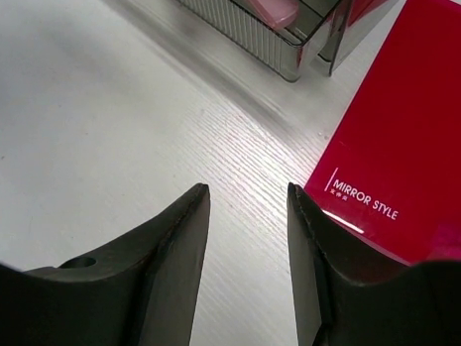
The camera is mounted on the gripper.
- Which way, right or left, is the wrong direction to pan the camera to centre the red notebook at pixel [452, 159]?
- Left
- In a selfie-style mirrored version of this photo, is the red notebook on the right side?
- No
